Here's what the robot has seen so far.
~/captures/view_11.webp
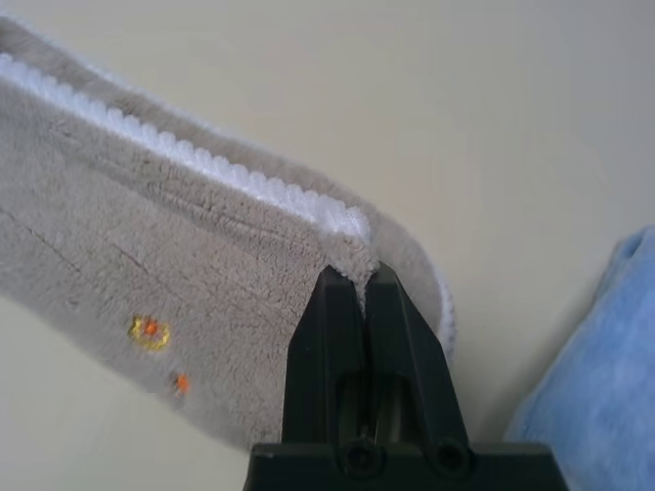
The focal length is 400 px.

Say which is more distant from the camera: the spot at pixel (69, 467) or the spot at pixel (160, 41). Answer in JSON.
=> {"result": "spot at pixel (160, 41)"}
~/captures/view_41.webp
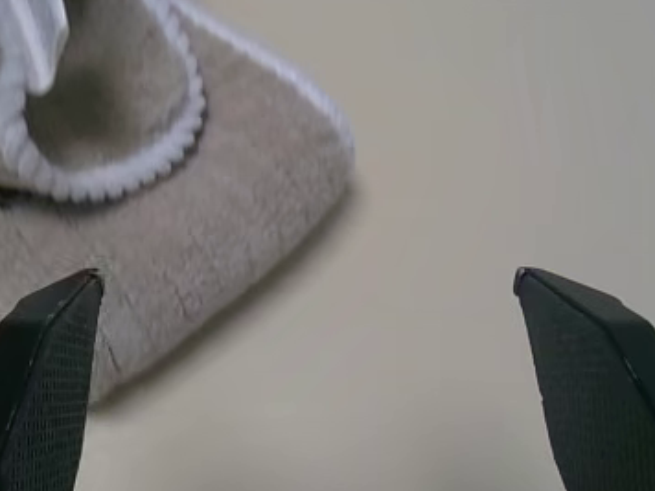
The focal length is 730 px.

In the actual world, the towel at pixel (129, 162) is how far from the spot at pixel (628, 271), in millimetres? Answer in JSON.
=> {"result_mm": 197}
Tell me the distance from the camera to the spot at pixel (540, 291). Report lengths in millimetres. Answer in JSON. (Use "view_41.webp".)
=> {"result_mm": 122}
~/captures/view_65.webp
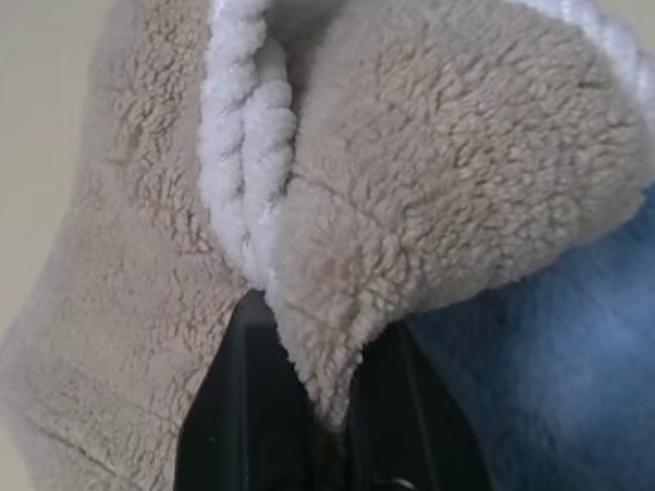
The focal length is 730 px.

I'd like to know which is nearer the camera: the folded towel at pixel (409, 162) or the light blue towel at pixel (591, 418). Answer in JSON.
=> {"result": "folded towel"}
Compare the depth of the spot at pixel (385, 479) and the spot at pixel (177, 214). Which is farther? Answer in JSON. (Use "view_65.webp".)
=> {"result": "spot at pixel (177, 214)"}
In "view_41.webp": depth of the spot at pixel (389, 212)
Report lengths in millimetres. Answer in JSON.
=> {"result_mm": 279}
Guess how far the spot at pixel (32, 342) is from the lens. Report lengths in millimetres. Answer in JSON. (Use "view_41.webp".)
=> {"result_mm": 98}
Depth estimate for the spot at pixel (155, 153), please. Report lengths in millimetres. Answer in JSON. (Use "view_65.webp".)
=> {"result_mm": 122}
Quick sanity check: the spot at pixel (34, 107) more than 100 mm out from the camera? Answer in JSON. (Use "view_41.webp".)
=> {"result": true}
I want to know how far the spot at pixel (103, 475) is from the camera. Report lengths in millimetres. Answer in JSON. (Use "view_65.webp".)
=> {"result_mm": 124}
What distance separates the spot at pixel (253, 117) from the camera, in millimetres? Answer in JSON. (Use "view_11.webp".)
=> {"result_mm": 221}
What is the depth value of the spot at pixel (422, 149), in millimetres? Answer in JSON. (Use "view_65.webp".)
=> {"result_mm": 105}
